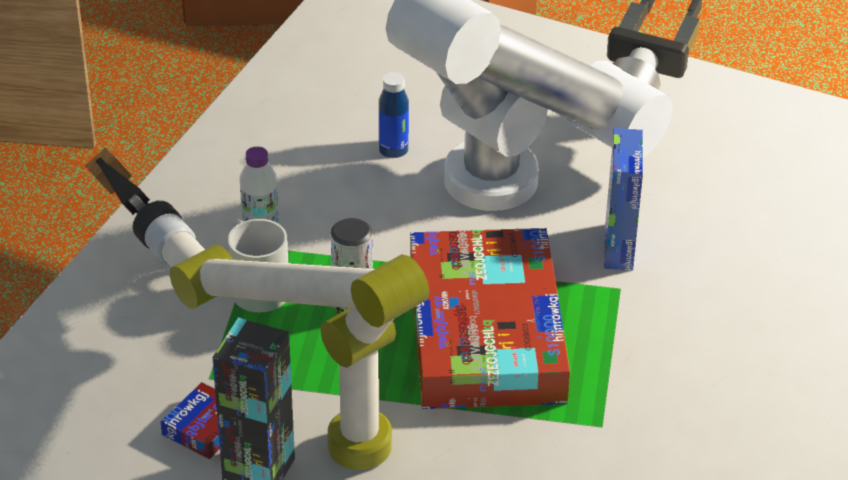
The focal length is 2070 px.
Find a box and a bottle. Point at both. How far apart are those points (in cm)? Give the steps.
Box: at (623, 198), depth ~ 269.4 cm
Bottle: at (258, 187), depth ~ 275.4 cm
Offset in the image plane ~ 48.1 cm
Depth offset = 275.4 - 269.4 = 6.0 cm
Straight-line distance = sqrt(offset in the image plane**2 + depth offset**2) = sqrt(48.1**2 + 6.0**2) = 48.5 cm
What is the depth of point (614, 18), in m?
4.28
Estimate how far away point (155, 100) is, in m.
4.05
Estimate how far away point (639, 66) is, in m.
2.87
